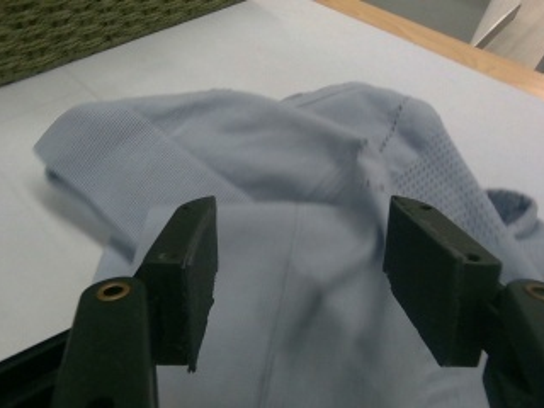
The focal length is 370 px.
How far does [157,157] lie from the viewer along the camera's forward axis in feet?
0.662

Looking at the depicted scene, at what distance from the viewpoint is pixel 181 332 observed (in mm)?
73

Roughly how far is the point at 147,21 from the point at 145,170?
0.788 ft

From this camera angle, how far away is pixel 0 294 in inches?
7.60

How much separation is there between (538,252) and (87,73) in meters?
0.364

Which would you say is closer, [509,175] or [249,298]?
[249,298]

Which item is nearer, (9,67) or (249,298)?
(249,298)

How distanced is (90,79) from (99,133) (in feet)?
0.489

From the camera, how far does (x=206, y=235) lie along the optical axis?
89 millimetres

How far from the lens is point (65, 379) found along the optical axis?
0.156 ft

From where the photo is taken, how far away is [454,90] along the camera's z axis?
0.346 m

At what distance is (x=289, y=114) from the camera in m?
0.200

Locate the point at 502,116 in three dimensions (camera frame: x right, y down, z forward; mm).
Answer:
(202, -77, 324)

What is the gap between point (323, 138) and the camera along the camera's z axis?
0.191 meters

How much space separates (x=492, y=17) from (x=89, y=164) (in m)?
1.912

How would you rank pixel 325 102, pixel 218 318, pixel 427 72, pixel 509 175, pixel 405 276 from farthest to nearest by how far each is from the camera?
pixel 427 72 > pixel 509 175 > pixel 325 102 > pixel 218 318 > pixel 405 276

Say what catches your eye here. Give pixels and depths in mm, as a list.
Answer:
- crumpled light-blue garment (315, 204): 181 mm

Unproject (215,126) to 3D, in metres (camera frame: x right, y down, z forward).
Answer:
(-0.032, -0.043, 0.206)
